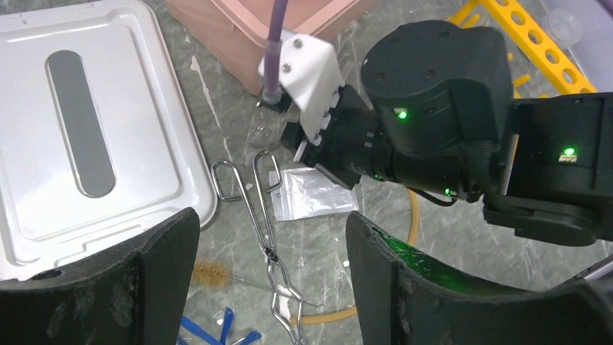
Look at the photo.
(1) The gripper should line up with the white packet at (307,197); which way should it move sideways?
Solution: right
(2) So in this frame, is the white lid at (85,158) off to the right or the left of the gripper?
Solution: left
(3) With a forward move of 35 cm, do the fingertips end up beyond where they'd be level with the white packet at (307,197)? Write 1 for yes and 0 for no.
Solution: 1
